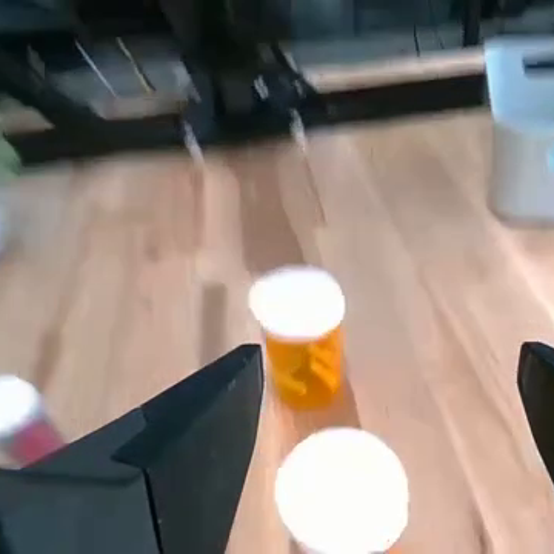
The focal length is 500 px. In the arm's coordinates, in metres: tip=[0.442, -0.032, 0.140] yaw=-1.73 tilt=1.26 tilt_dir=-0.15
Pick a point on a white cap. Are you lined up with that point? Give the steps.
White cap: at (342, 482)
Spot straight below the gripper: (398, 536)
Error right in the image: about -0.018 m
Error up in the image: about 0.018 m
Image right, in the arm's axes = (cos(yaw), sin(yaw)) = (cos(-1.73), sin(-1.73)) = (-0.159, -0.987)
Image up, in the arm's axes = (-sin(yaw), cos(yaw)) = (0.987, -0.159)
Move = error right * image right + error up * image up = -0.018 * (-0.159, -0.987) + 0.018 * (0.987, -0.159) = (0.021, 0.015) m
Goal = tip + move = (0.442, -0.032) + (0.021, 0.015) = (0.463, -0.017) m
Distance to move = sqrt(0.021^2 + 0.015^2) = 0.026 m
Lined up (within 0.02 m)? 0.026 >= 0.02, so no
